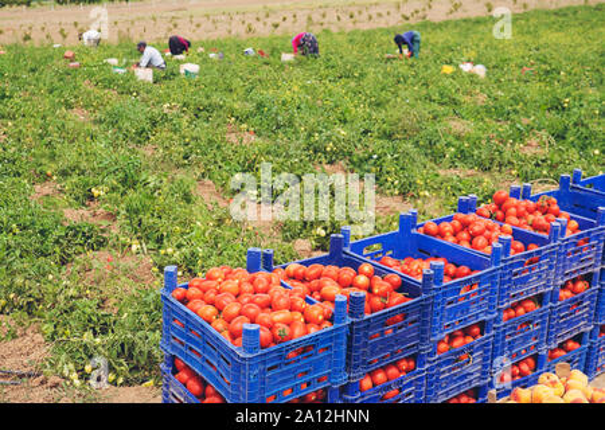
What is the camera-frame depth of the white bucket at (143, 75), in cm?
1343.8
